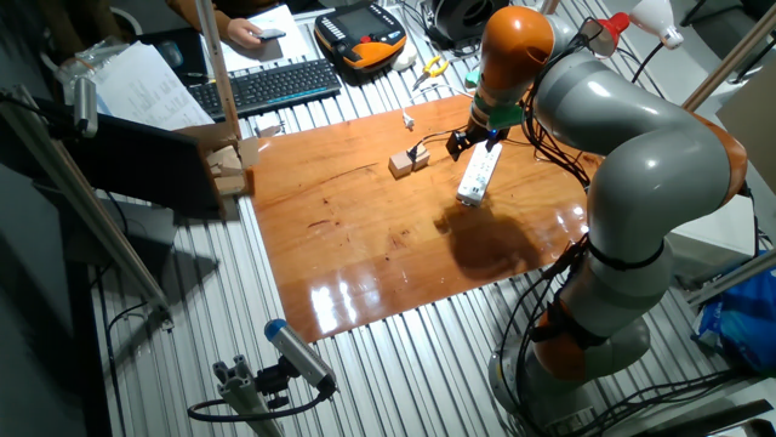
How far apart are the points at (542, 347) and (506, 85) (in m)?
0.485
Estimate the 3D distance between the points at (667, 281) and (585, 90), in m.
0.313
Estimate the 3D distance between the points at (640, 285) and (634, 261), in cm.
6.3
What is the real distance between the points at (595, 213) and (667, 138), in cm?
13.2
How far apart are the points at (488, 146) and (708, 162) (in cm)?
67.2
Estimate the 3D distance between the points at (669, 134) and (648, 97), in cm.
9.2
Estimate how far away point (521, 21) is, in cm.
94.5
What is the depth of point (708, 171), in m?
0.703
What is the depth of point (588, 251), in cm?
87.8
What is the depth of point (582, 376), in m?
0.958
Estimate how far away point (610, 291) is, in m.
0.854
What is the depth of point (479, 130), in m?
1.205
